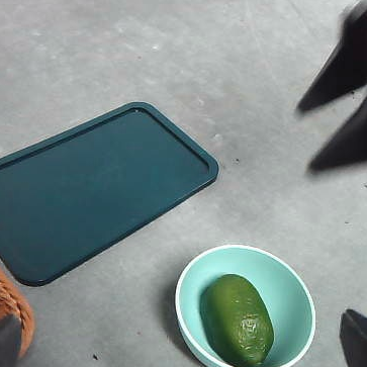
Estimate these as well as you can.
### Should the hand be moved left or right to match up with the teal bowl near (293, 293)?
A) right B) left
A

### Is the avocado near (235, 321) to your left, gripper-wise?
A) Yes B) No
B

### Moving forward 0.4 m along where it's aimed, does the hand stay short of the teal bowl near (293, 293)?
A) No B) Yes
A

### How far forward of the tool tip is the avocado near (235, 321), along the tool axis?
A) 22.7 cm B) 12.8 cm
A

